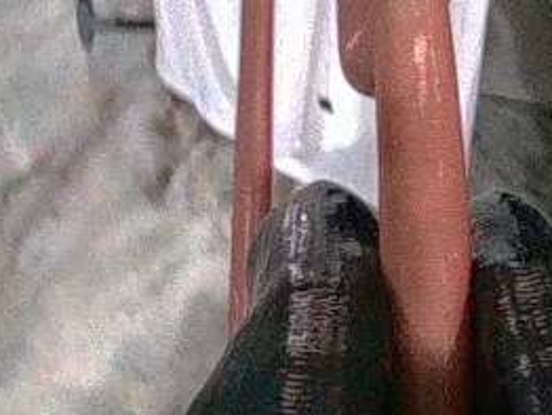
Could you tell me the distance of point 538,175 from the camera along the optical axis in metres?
1.126

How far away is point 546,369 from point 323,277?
1.9 cm

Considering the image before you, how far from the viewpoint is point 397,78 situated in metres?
0.074

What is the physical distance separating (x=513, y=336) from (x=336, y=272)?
1.5 cm

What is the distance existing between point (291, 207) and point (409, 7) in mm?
21

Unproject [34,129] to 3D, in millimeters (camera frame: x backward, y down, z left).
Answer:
(-1175, -106, 325)

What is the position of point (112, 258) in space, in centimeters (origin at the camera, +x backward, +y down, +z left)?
(-104.1, 6.0, 19.5)

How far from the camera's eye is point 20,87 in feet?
4.031

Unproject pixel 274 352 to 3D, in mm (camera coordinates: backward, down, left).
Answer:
(-64, 11, 0)

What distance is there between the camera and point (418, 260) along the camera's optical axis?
0.071 meters

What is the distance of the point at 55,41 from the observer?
4.241 feet

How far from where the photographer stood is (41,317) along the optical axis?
38.89 inches

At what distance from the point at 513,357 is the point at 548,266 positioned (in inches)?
0.43

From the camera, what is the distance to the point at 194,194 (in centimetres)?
110.5

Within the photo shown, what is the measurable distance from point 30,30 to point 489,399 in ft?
4.366

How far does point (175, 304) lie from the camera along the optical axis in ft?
3.283

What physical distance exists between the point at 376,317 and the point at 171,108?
1.157m

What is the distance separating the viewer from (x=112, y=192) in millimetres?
1106
